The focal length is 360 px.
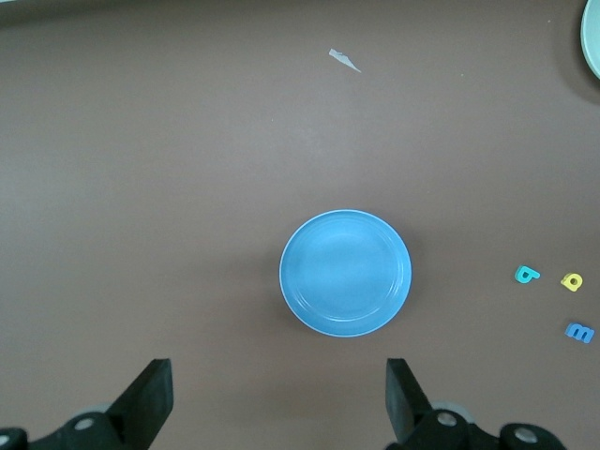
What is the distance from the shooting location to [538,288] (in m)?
0.562

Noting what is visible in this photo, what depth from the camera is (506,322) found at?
1.872ft

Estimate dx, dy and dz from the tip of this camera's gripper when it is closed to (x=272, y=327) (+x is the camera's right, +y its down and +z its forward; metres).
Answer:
(-0.039, 0.097, 0.422)

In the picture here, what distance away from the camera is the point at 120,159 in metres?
0.562

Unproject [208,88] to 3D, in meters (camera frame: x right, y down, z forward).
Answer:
(-0.142, -0.211, 0.543)

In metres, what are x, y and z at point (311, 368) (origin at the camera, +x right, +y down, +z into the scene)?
(0.014, 0.228, 0.592)

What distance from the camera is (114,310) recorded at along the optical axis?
1.945 ft

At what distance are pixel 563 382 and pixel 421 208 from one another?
36.8 cm

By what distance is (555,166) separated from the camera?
539 millimetres

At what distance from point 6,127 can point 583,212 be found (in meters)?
0.898

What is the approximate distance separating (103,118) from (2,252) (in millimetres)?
280

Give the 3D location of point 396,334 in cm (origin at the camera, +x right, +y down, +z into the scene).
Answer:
(14.9, 16.8, 58.0)

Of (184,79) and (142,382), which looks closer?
(142,382)

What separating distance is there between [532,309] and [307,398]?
389 mm

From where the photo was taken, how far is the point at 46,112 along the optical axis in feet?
1.827

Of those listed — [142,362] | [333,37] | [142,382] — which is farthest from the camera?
[142,362]

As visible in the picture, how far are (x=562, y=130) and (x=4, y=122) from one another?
2.790 feet

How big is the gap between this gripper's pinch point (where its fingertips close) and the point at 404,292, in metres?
0.415

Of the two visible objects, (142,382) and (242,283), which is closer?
(142,382)

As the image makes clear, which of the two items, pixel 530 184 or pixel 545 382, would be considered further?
pixel 545 382

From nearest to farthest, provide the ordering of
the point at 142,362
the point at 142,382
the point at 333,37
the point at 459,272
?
the point at 142,382 → the point at 333,37 → the point at 459,272 → the point at 142,362

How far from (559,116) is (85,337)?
2.691 ft

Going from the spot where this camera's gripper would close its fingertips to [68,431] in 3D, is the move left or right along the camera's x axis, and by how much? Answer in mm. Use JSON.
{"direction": "left", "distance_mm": 55}

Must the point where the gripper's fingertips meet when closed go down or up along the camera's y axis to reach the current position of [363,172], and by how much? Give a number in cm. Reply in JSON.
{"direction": "up", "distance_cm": 14.9}

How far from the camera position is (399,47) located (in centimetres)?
52.7

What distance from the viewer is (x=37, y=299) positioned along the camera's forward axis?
0.596 metres

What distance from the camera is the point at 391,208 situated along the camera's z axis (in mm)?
556
